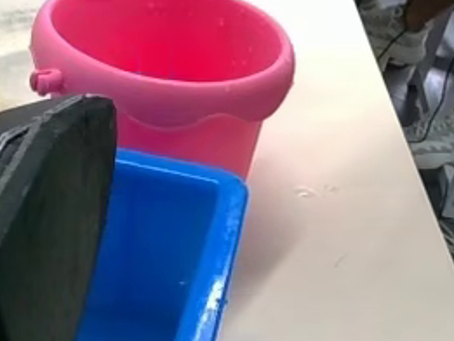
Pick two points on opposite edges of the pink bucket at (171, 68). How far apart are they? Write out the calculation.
Real size ≈ 10.7 cm
Edges: (33, 34), (285, 97)
Apparent size = sqrt((285 - 33)^2 + (97 - 34)^2) = 260 px
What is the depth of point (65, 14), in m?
0.31
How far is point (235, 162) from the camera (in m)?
0.30
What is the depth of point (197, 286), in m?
0.20
